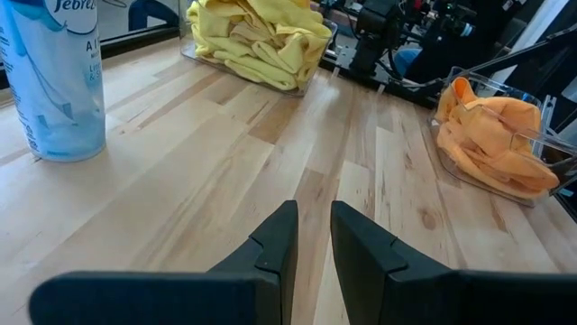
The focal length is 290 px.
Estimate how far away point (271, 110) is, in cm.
43.4
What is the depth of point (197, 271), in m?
0.207
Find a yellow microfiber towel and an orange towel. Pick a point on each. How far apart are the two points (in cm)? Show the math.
Yellow microfiber towel: pixel (263, 36), depth ≈ 45.7 cm
Orange towel: pixel (488, 125), depth ≈ 40.0 cm
Offset across the image ≈ 34.8 cm
Depth offset = 45.7 - 40.0 = 5.7 cm
Total distance = √(offset across the image² + depth offset²) = √(34.8² + 5.7²) = 35.3 cm
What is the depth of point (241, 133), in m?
0.363
